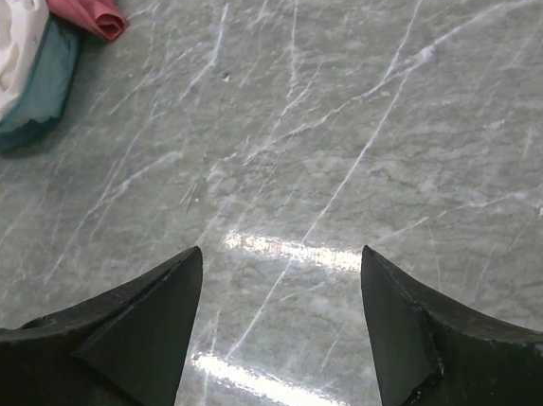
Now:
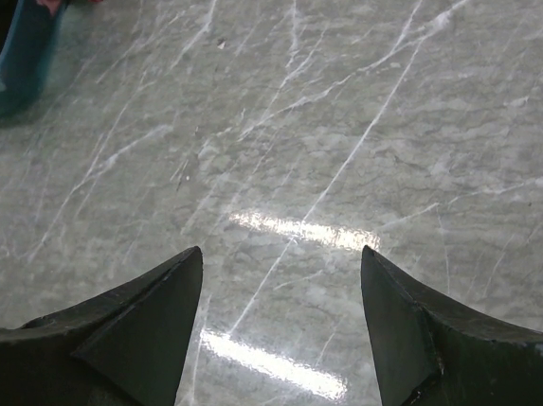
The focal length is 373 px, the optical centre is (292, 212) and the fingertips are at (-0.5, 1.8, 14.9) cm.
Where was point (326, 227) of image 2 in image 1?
[327, 241]
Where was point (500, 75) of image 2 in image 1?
[479, 101]
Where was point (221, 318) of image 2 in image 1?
[230, 330]
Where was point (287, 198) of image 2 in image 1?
[290, 216]
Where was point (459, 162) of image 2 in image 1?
[445, 179]
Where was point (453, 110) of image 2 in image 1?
[439, 133]
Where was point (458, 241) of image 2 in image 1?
[447, 251]
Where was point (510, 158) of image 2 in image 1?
[491, 175]
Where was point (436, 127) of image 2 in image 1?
[424, 148]
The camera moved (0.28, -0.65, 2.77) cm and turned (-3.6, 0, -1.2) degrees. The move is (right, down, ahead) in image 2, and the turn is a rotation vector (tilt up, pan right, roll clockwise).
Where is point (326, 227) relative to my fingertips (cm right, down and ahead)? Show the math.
Match in image 1: (327, 241)
Lens distortion: small
Without the rotation = (327, 241) rotated by (3.6, 0, 1.2) degrees = (327, 218)
Parallax in y = 218 - 227 = -9 px, too small to triangulate
Depth by eye ≈ 31.7 cm
Right of the camera = (x - centre x) · depth / focal length = (326 - 292) · 31.7 / 373 = 2.9 cm
Down from the camera = (y - centre y) · depth / focal length = (227 - 212) · 31.7 / 373 = 1.3 cm
Offset = (right, down, depth) - fingertips = (2.9, 1.3, 31.7) - (-0.5, 1.8, 14.9) = (3.4, -0.5, 16.8) cm
Would the fingertips close on that exact spot? no
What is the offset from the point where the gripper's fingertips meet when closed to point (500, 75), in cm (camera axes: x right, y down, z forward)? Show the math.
Match in image 1: (479, 101)
Lens distortion: small
Without the rotation = (479, 101) rotated by (3.6, 0, 1.2) degrees = (485, 79)
Parallax in x = 485 - 500 = -15 px
Pixels from centre = 485 - 292 = 193 px
Depth = (focal length · move right - pixels from centre · move ahead) / parallax = (373 · 0.28 - 193 · 2.77) / (-15) = (104.44 - 534.61) / (-15) = -430.17 / (-15) = 28.7 cm
Right of the camera ≈ 16.2 cm
Down from the camera ≈ -10.7 cm
Offset = (right, down, depth) - fingertips = (16.2, -10.7, 28.7) - (-0.5, 1.8, 14.9) = (16.7, -12.5, 13.8) cm
Would the fingertips close on that exact spot? no
